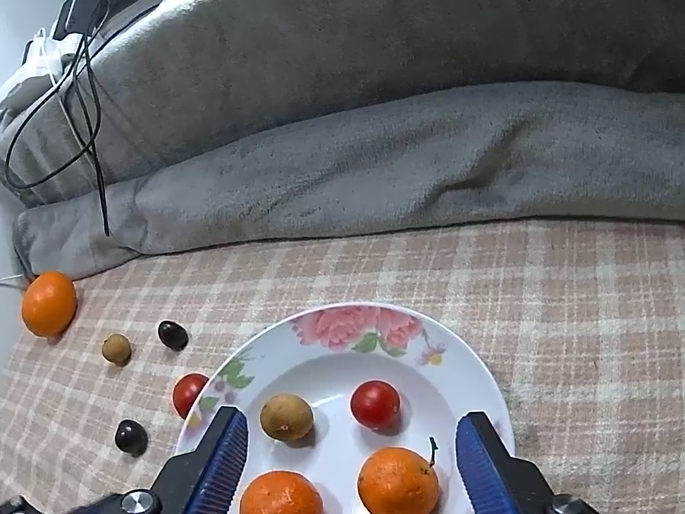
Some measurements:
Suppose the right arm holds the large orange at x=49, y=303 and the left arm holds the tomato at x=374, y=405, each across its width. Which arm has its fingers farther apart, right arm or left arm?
Right arm
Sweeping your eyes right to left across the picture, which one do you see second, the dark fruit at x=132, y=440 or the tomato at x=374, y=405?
The dark fruit
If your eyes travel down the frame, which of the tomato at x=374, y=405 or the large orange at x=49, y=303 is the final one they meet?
The tomato
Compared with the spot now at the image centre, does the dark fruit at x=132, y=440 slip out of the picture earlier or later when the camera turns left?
Later
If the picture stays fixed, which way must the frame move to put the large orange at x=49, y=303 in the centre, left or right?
Left
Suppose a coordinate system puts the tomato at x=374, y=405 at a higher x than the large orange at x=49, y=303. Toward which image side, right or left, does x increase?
Right
